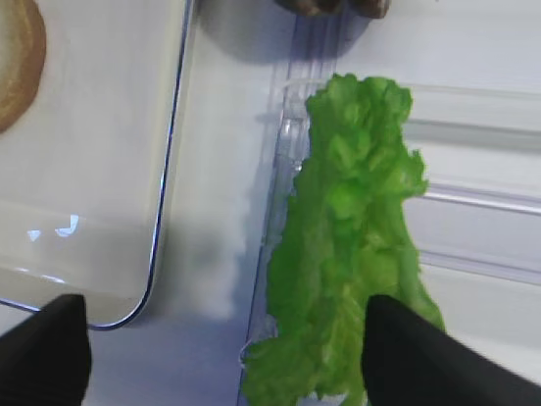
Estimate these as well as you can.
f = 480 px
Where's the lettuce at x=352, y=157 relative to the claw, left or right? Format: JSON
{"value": "right"}
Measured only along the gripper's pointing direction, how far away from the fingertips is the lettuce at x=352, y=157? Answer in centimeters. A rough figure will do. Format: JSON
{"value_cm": 2}
